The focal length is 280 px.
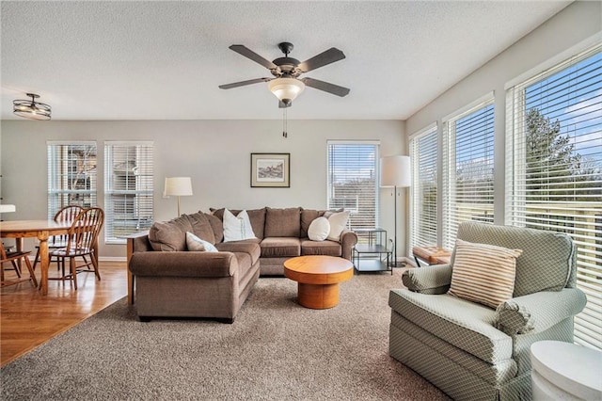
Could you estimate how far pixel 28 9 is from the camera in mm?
2049

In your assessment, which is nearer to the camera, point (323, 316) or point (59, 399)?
point (59, 399)

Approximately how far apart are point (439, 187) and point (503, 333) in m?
2.70

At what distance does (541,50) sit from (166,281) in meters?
3.71

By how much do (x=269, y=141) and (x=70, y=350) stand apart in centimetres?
385

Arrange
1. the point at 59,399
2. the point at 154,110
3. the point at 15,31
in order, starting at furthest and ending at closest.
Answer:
1. the point at 154,110
2. the point at 15,31
3. the point at 59,399

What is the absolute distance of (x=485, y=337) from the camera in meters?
1.41

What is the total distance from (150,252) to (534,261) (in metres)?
2.99

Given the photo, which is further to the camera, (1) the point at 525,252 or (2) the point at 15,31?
(2) the point at 15,31

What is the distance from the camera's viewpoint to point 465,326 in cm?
152

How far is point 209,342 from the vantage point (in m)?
2.25

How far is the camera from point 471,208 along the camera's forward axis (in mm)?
3186

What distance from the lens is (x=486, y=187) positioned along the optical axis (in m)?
2.93

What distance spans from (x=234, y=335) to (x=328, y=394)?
101 centimetres

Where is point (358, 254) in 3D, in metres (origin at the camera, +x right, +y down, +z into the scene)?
(0.99, 0.93, 4.78)

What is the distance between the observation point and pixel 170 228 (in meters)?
2.80

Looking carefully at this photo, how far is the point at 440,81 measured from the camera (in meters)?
3.33

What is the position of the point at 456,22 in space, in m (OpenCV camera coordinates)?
(1.21, -1.38, 2.17)

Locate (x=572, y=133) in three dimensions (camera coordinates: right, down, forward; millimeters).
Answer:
(1967, -488, 2025)

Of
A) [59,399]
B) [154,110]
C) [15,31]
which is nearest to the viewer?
[59,399]

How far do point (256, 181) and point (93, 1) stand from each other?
3.34 m

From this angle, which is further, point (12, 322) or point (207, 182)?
point (207, 182)

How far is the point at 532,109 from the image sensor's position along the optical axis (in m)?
2.36
